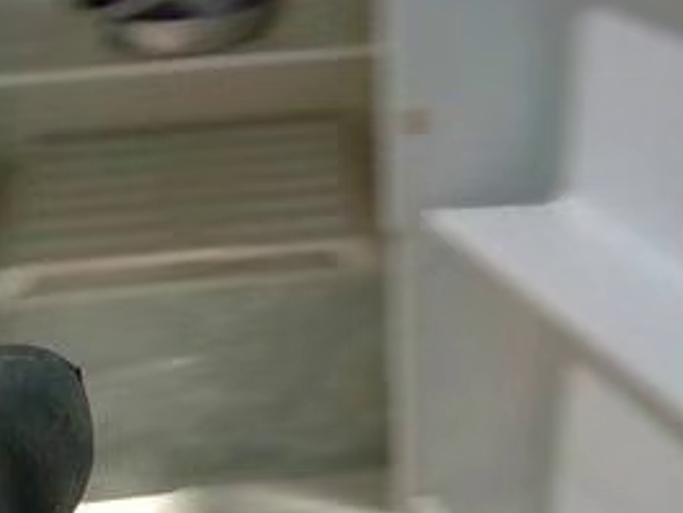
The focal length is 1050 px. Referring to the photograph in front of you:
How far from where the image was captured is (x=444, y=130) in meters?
0.549

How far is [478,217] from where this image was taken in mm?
562

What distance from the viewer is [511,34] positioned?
1.738 feet

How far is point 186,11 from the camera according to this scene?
74.5 cm

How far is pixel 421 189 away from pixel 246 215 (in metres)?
0.305

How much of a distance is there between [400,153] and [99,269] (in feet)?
1.086

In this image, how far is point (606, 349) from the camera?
1.477ft

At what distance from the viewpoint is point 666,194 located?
1.578 ft

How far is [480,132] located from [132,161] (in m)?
0.457

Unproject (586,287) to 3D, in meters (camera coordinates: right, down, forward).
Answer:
(0.116, 0.015, 0.492)

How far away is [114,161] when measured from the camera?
0.933 m

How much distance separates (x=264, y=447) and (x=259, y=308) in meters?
0.139

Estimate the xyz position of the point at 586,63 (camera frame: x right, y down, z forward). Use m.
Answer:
(0.121, -0.094, 0.524)

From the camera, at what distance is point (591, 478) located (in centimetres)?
61.1

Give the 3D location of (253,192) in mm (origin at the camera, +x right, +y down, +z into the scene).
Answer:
(-71, -51, 873)

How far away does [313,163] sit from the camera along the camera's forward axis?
90.5 centimetres

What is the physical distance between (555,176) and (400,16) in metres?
0.119
